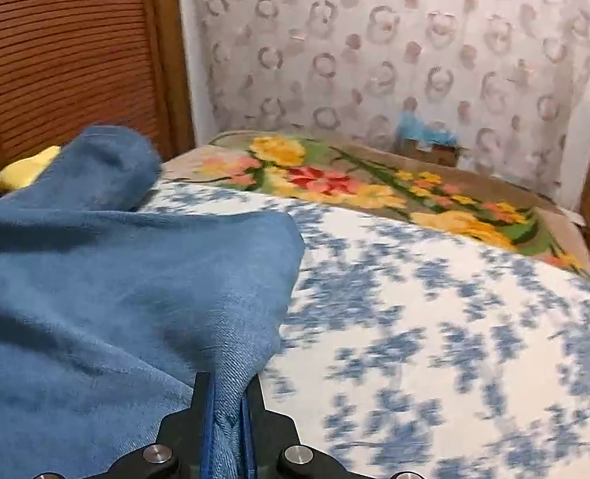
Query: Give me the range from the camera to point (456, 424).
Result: 16.6 cm
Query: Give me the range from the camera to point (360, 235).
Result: 31.0 cm
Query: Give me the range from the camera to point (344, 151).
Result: 137.2 cm
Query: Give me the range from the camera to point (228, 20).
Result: 188.8 cm
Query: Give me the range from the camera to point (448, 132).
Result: 181.1 cm
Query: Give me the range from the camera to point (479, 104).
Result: 167.3 cm
